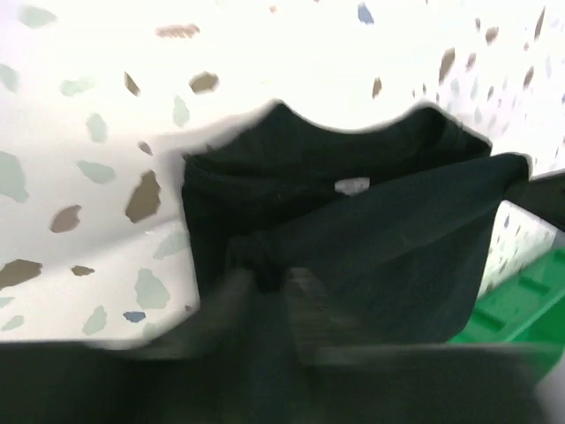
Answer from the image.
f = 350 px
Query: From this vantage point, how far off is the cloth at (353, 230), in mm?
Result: roughly 192 millimetres
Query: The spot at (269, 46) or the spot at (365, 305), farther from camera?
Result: the spot at (365, 305)
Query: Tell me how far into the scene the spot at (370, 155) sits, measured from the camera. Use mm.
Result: roughly 229 millimetres
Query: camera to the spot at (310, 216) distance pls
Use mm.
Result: roughly 185 millimetres
